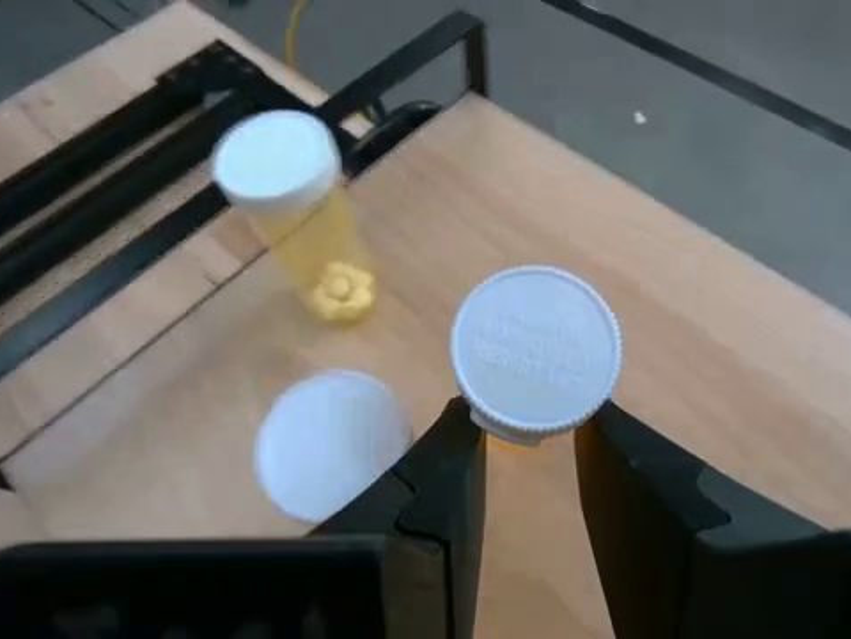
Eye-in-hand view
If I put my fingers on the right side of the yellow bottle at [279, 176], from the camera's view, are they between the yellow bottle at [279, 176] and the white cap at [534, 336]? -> yes
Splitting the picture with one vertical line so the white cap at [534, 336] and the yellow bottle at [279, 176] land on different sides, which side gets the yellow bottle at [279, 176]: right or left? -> left
